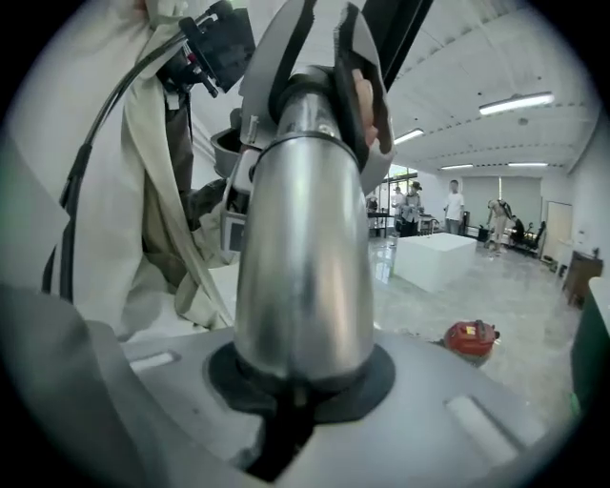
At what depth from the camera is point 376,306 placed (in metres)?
1.40
